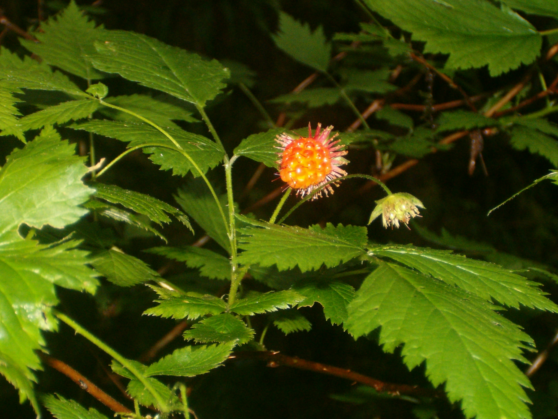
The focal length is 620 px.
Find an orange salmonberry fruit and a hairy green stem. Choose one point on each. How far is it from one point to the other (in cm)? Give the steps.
Orange salmonberry fruit: at (311, 161), depth ≈ 18.8 cm
Hairy green stem: at (181, 151), depth ≈ 17.5 cm
Difference in the image plane ≈ 3.7 cm
Depth difference = 18.8 - 17.5 = 1.3 cm
Total distance = √(difference in the image plane² + depth difference²) = √(3.7² + 1.3²) = 3.9 cm
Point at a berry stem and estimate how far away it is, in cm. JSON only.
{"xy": [280, 205], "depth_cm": 17.8}
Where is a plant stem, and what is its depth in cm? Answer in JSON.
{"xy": [231, 232], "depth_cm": 17.5}
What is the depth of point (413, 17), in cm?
23.6
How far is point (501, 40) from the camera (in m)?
0.236
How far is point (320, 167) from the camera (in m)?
0.189
